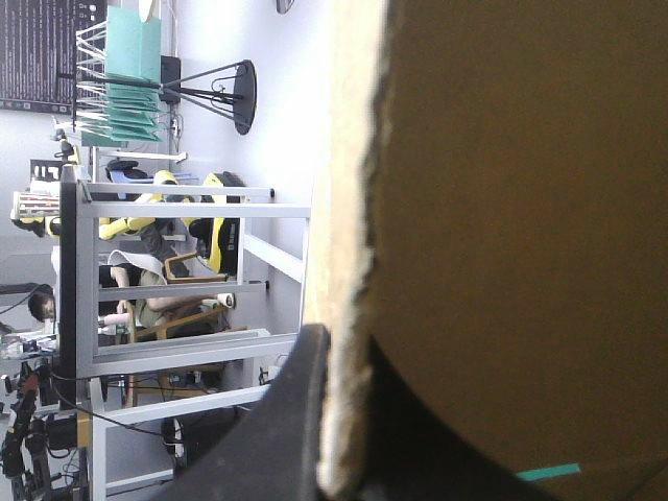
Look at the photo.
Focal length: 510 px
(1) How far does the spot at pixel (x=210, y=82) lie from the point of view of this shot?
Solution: 4012 mm
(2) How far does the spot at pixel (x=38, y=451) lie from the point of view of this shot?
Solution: 1859 mm
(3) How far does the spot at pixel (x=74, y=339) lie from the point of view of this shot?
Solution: 1759 mm
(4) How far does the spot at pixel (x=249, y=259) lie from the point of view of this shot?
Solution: 3360 mm
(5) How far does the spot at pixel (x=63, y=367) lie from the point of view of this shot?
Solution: 1750 mm
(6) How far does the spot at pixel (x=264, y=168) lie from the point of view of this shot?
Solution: 3216 mm
